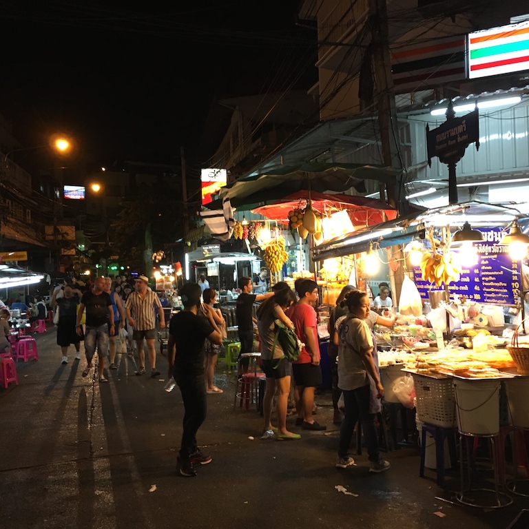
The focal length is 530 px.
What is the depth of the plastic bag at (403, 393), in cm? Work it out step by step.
Edge pixels: (407, 374), (411, 408)
Real span ~ 40.6 cm
Span in the image = sqrt((411 - 407)**2 + (408 - 374)**2) = 34 px
Depth = focal length * real span / span in the image = 530 * 40.6 / 34 = 632.9 cm
